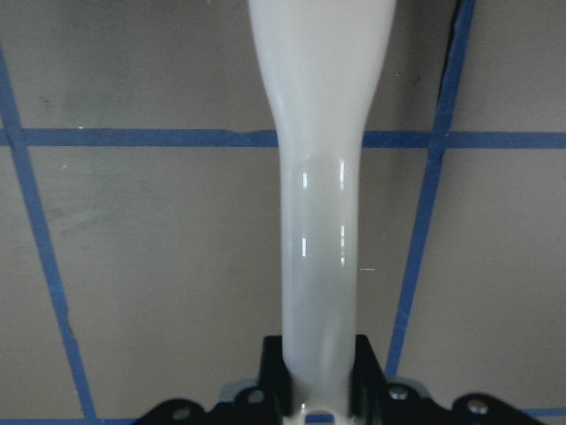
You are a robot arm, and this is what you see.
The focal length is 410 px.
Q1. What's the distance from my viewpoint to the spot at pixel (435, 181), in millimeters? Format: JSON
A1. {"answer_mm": 248}

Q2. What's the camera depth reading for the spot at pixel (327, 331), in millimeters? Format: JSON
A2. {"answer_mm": 127}

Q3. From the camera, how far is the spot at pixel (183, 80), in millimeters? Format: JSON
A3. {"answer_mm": 217}

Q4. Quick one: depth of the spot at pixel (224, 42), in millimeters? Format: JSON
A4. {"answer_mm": 209}

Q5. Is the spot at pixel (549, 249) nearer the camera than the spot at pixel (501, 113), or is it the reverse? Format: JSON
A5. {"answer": "spot at pixel (501, 113)"}

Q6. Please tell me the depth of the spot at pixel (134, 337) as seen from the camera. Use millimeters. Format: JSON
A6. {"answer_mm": 298}

